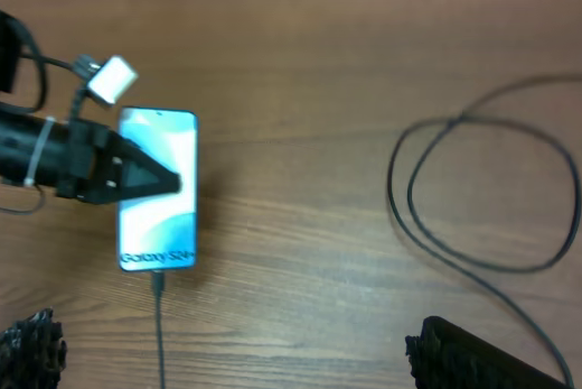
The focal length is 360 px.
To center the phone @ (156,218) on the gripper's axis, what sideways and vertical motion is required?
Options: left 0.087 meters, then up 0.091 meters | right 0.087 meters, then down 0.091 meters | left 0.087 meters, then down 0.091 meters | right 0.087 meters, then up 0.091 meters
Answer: left 0.087 meters, then down 0.091 meters
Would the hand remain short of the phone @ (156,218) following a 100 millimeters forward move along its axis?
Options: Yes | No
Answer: Yes
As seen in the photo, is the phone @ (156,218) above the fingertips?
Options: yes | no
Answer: yes
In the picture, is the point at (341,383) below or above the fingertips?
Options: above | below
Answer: below
